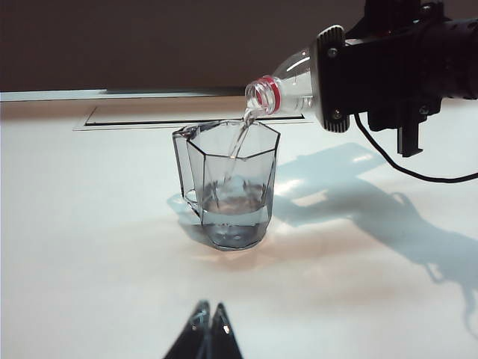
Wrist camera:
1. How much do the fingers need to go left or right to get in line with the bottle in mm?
42 mm to the right
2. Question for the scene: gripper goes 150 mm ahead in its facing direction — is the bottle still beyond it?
Yes
